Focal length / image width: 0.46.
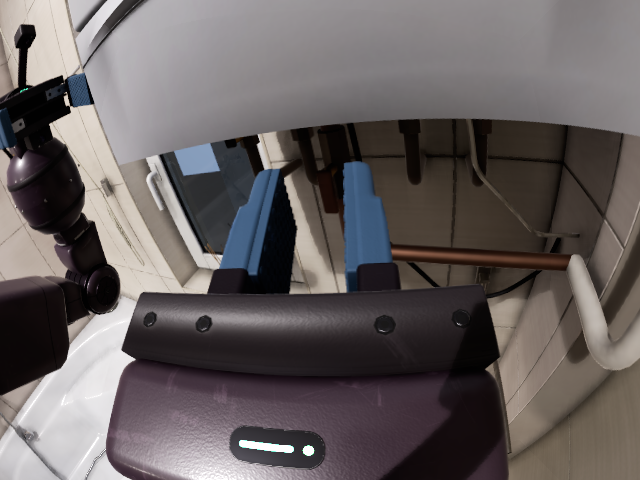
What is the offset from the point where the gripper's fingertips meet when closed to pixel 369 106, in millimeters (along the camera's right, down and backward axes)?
(25, -47, -3)

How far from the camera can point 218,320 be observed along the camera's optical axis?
6.7 cm

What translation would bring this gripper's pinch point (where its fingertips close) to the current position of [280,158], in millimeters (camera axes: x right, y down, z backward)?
(-73, -135, -406)

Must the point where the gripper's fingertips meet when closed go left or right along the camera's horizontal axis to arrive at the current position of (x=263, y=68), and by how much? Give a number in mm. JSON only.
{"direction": "left", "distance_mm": 27}

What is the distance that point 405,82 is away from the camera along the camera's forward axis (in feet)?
0.378

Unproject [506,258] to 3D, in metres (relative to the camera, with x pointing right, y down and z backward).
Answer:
(0.222, 0.022, -0.303)

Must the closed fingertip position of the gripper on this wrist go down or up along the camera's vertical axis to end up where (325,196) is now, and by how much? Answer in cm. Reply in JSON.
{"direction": "up", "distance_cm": 2.7}

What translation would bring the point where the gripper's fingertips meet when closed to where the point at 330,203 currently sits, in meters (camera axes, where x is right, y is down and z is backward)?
(0.012, -0.020, -0.175)

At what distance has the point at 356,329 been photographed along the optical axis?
62 mm

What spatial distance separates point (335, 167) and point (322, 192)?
31 millimetres

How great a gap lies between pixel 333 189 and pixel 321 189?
1.3 centimetres

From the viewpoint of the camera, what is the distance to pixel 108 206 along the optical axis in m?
0.825

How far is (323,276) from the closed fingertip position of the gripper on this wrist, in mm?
571

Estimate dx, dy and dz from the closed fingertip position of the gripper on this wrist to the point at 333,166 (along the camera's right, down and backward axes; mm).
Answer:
(15, -59, -172)

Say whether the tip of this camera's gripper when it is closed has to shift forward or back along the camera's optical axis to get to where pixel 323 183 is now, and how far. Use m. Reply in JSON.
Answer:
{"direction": "forward", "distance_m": 0.163}

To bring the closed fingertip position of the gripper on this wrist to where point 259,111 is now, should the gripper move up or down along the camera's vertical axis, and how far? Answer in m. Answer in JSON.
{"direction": "up", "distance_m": 0.053}

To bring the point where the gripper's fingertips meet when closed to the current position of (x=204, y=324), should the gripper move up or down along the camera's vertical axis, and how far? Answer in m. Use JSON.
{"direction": "down", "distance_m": 0.039}

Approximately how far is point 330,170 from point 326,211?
0.045 meters

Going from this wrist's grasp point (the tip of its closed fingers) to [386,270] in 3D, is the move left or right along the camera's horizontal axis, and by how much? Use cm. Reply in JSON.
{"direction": "right", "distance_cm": 1.9}

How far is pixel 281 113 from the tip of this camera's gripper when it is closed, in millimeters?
58
